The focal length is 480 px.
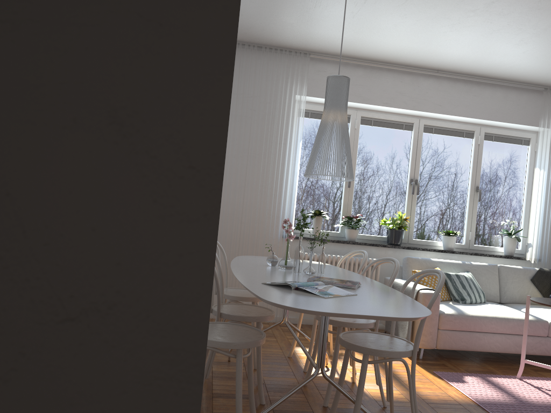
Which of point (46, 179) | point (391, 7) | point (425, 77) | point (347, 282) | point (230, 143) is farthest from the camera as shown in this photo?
point (425, 77)

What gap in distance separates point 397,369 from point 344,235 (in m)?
1.91

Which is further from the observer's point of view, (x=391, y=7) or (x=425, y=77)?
(x=425, y=77)

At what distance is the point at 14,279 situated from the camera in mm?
314

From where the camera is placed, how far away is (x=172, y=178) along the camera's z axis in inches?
12.9

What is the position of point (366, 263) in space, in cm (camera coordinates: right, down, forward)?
(96, 51, 501)

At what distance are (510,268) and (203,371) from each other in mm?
5447

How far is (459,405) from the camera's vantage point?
3137 millimetres

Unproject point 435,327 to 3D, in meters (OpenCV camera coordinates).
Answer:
(1.39, 0.98, 4.15)

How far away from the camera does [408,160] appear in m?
5.56

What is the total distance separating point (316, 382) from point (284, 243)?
193cm

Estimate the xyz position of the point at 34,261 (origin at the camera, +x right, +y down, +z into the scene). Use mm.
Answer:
(-159, 31, 315)

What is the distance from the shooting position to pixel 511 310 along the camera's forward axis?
4513mm

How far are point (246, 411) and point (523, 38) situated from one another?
388 cm

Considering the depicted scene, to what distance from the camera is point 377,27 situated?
430cm

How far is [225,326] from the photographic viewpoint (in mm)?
2547

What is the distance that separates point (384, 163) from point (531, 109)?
1.79m

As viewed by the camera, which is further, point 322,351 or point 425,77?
point 425,77

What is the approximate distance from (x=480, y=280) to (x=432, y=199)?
111 cm

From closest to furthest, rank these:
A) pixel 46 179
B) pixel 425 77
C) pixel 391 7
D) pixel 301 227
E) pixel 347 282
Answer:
pixel 46 179 < pixel 347 282 < pixel 301 227 < pixel 391 7 < pixel 425 77

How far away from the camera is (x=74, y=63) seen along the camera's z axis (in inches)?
12.5

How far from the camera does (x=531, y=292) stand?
5046 mm

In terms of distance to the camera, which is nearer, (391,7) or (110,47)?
(110,47)
